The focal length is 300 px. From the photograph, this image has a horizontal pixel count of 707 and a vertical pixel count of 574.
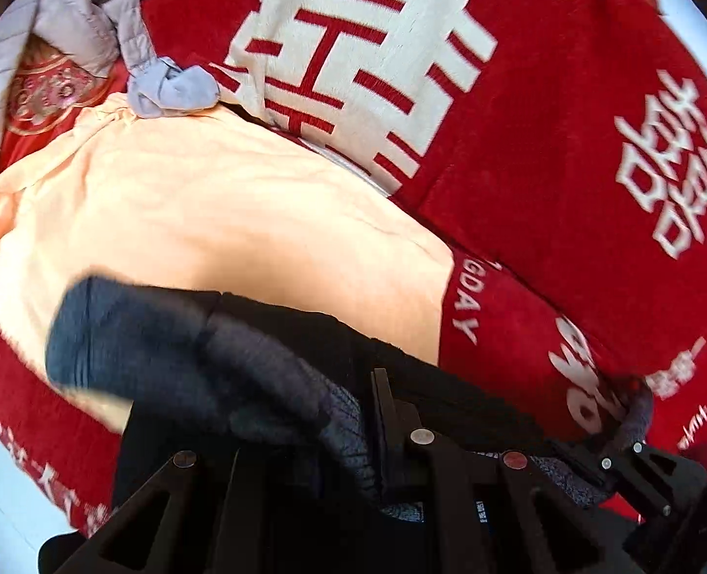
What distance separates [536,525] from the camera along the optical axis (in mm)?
40

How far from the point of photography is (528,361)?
0.335 m

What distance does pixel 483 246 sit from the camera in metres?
0.400

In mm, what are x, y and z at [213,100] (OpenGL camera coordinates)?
(-182, 248, -312)

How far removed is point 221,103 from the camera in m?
0.343

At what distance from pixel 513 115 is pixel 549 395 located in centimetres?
35.4

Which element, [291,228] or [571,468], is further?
[291,228]

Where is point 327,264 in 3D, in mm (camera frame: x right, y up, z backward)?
(-26, 23, -299)

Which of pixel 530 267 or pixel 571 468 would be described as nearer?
pixel 571 468

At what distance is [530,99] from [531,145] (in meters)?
0.059

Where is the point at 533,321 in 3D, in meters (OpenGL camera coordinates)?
(0.260, -0.048, -0.381)

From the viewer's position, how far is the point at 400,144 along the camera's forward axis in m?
0.351

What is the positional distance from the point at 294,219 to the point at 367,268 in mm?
92

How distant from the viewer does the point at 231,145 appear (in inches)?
12.67

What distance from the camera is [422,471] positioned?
6.7 cm

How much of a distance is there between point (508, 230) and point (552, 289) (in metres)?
0.129

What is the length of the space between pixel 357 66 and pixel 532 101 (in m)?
0.211

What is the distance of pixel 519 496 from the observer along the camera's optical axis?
0.049 metres

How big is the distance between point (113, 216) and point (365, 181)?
31.6 cm

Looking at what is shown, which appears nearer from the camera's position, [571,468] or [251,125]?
[571,468]

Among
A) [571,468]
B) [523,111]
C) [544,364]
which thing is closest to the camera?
[571,468]

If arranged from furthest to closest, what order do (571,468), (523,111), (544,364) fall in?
(544,364), (523,111), (571,468)

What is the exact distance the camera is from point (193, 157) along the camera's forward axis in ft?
0.944
